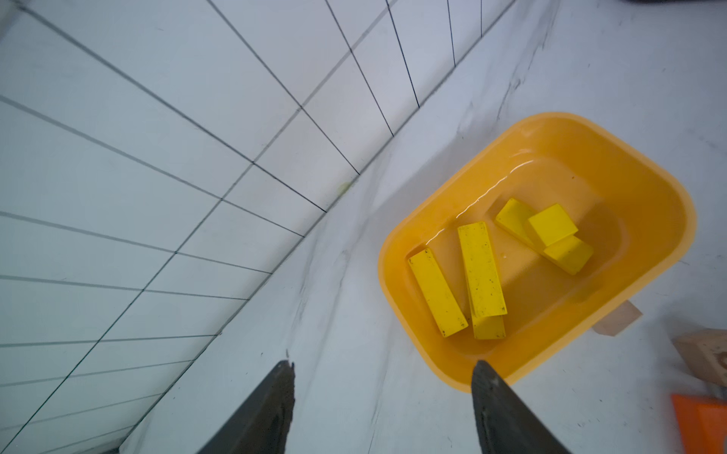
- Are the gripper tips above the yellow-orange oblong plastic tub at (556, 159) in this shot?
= no
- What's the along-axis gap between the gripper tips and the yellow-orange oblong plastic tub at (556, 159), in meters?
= 0.226
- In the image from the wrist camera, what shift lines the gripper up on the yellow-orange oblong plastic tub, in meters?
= right: 0.204 / up: 0.023
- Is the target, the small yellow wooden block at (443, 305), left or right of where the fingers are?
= right
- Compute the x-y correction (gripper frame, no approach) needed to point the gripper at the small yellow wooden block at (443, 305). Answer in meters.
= right: 0.073 / down: 0.106
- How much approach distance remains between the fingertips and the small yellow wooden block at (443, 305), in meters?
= 0.148
